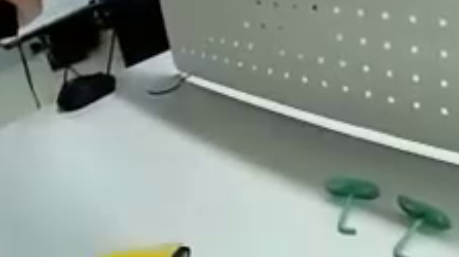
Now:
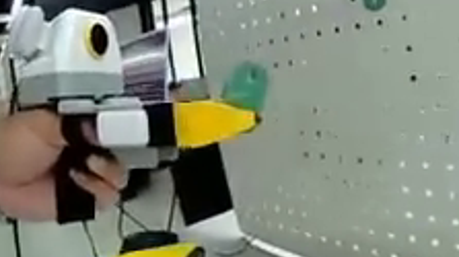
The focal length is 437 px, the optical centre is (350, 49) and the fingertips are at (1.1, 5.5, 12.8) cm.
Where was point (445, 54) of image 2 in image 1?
out of view
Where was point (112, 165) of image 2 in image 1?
out of view
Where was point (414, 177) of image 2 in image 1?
[347, 10]
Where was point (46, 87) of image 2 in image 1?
out of view
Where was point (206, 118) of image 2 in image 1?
out of view
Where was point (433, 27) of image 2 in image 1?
out of view
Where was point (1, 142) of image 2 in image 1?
out of view
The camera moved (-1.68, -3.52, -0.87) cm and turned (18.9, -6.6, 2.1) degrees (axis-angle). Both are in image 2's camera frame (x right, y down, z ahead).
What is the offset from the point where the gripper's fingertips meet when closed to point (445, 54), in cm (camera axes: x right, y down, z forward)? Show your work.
Same point in image 1: out of view, so can't triangulate
Estimated depth ≈ 34.4 cm
Right of the camera = (x − centre x) × depth / focal length = (445 − 350) × 34.4 / 437 = 7.5 cm
Down from the camera = (y − centre y) × depth / focal length = (54 − 49) × 34.4 / 437 = 0.4 cm
Offset = (right, down, depth) − fingertips = (7.5, 0.4, 34.4) − (1.1, 5.5, 12.8) = (6.4, -5.1, 21.6) cm
Between the fingers? no
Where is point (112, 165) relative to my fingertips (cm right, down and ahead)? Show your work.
Same point in image 1: out of view, so can't triangulate
Estimated depth ≈ 25.6 cm
Right of the camera ≈ -16.1 cm
Down from the camera ≈ 7.9 cm
Offset = (right, down, depth) − fingertips = (-16.1, 7.9, 25.6) − (1.1, 5.5, 12.8) = (-17.2, 2.4, 12.8) cm
Between the fingers? no
